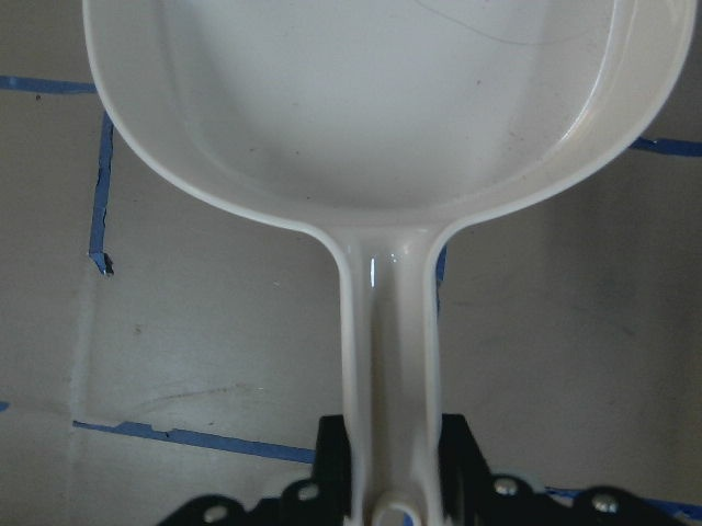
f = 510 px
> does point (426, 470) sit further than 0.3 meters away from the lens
No
